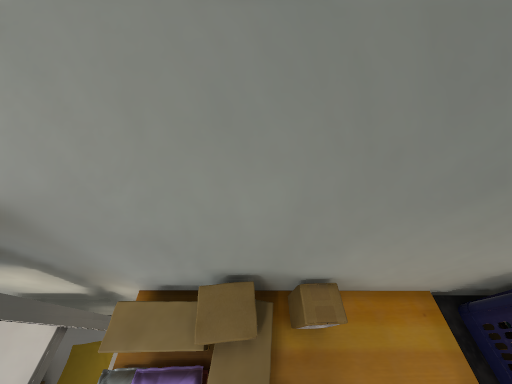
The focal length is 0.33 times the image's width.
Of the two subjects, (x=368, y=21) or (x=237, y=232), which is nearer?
(x=368, y=21)

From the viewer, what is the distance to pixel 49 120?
0.14m

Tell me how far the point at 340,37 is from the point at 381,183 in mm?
150

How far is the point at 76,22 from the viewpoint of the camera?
97mm

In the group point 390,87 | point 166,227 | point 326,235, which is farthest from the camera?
point 326,235

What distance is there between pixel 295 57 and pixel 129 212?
0.809 ft

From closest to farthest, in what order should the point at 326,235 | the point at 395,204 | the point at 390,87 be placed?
the point at 390,87 < the point at 395,204 < the point at 326,235

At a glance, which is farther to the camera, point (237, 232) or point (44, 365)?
point (44, 365)

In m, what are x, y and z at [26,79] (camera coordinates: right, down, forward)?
(-0.144, -0.071, 0.118)

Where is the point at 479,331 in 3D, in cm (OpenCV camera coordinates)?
(63.7, 39.8, 53.7)

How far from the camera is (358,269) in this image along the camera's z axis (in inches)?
17.25

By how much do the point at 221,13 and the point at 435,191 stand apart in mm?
264

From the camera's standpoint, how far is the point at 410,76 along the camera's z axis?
4.69 inches

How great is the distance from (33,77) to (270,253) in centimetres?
34.3

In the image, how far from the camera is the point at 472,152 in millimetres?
168

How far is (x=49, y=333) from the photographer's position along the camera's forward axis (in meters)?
0.50

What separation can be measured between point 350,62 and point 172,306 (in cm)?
56.1

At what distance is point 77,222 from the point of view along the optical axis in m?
0.26

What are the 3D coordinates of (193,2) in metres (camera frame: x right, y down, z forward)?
(-0.031, -0.093, 0.092)

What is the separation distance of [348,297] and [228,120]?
673 mm

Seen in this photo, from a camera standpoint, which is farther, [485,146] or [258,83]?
[485,146]

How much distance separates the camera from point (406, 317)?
57.1cm

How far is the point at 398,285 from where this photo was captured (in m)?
0.57
